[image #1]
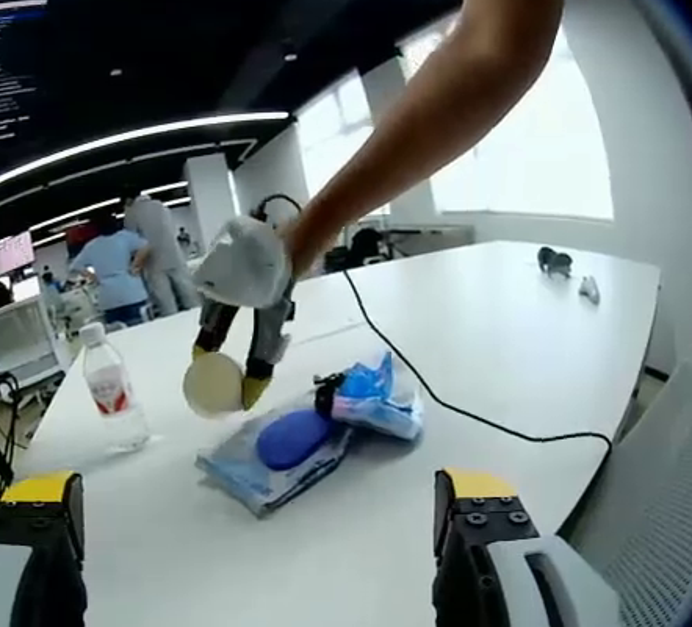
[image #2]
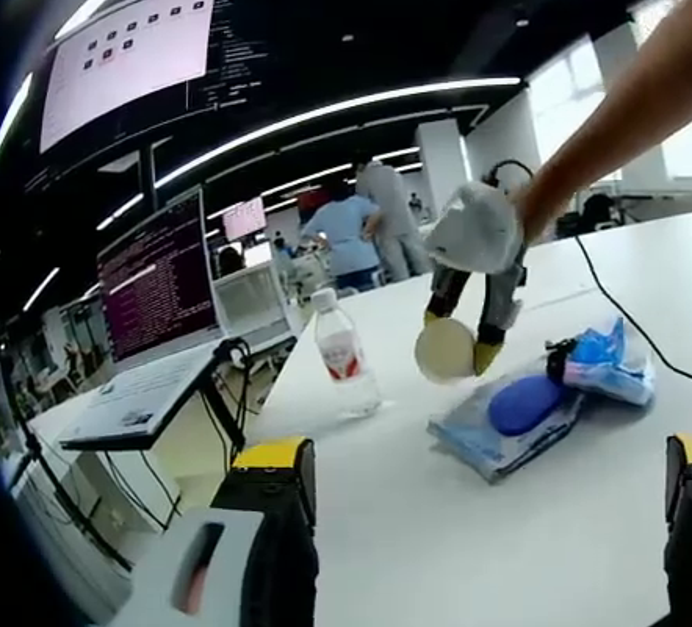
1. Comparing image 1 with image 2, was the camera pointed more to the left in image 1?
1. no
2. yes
1
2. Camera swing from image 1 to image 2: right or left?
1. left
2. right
1
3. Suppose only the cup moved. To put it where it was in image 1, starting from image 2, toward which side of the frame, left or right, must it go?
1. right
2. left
2
